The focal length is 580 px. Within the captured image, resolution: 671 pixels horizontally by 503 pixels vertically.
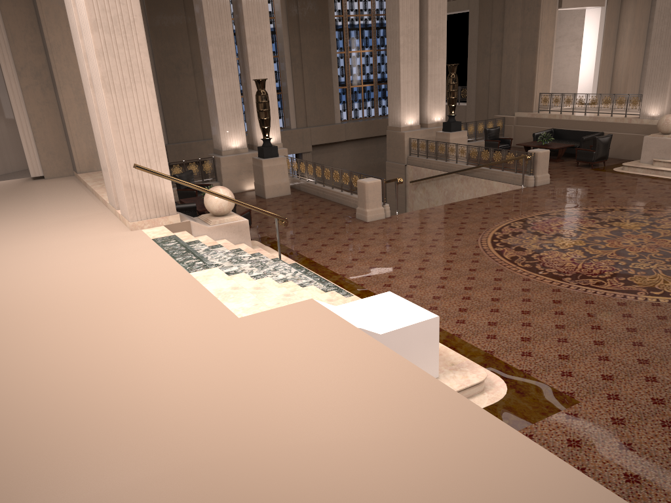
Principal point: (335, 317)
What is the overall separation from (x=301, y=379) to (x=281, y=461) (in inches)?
36.9

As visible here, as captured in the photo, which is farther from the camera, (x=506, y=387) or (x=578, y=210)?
(x=578, y=210)

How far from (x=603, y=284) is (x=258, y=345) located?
18.1ft

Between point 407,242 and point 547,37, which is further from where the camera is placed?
point 547,37

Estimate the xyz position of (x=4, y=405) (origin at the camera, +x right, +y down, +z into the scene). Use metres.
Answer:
(-2.37, 0.63, 4.14)

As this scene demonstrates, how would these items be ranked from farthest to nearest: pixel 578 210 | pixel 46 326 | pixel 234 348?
pixel 578 210 → pixel 46 326 → pixel 234 348

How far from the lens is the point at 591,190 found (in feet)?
43.5

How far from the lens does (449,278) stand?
340 inches

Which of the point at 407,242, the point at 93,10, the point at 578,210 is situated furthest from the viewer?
the point at 578,210

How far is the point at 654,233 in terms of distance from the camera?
32.9 ft

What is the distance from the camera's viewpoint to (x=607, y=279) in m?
8.21

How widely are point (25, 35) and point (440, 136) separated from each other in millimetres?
10900

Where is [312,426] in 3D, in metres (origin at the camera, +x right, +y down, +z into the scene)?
(-0.15, 0.69, 3.66)

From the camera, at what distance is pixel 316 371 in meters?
4.31

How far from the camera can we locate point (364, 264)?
31.0 feet

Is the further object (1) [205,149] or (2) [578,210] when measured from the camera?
(1) [205,149]

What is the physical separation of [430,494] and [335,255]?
7284mm

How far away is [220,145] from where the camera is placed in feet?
50.3

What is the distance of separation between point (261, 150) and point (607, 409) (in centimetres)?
1127

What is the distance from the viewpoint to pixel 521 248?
31.9 feet

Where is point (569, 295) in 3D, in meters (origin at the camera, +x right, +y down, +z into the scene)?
(3.16, -0.31, 7.78)

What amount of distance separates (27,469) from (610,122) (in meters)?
17.8

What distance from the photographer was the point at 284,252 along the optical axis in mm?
10339
